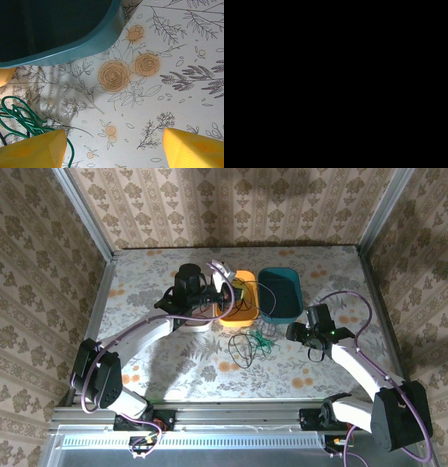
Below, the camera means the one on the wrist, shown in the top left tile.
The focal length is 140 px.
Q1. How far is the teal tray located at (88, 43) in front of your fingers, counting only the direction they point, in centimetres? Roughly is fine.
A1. 4 centimetres.

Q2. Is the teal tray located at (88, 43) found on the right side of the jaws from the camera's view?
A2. Nope.

